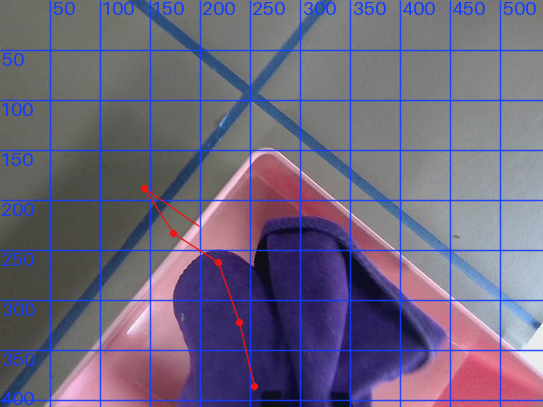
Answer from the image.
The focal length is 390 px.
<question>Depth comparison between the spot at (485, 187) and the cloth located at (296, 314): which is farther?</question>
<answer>The spot at (485, 187)</answer>
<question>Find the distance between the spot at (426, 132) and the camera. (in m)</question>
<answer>Roughly 0.413 m</answer>
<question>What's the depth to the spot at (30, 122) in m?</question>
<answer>Roughly 0.352 m</answer>
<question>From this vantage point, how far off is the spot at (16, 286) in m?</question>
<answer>Roughly 0.353 m</answer>
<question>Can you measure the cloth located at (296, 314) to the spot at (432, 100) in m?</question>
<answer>Roughly 0.316 m</answer>
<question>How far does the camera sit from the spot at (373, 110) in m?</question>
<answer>Roughly 0.403 m</answer>
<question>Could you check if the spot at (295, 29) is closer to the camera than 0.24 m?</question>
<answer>No</answer>
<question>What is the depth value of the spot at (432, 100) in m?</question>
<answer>Roughly 0.413 m</answer>
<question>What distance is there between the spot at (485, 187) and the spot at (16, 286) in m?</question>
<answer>Roughly 0.478 m</answer>
